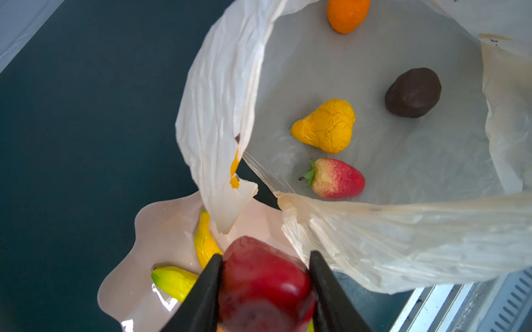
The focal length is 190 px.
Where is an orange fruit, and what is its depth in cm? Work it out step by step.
Pixel: (346, 14)
Endpoints: (327, 17), (365, 17)
Span in the image = 365 − 327 = 38 px
Actual span ≈ 5.3 cm
Distance = focal length × actual span / span in the image = 190 × 5.3 / 38 = 26.5 cm
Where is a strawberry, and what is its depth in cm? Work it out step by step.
Pixel: (335, 178)
Endpoints: (312, 169), (360, 192)
Span in the image = √((360 − 312)² + (192 − 169)²) = 53 px
Actual span ≈ 7.1 cm
Distance = focal length × actual span / span in the image = 190 × 7.1 / 53 = 25.5 cm
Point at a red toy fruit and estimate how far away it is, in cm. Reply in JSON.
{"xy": [265, 287], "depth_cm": 7.1}
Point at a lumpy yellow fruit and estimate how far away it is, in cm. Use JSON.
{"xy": [325, 124], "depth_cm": 23.0}
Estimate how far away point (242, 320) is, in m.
0.072
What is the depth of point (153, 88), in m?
0.299
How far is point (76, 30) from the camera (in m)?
0.314
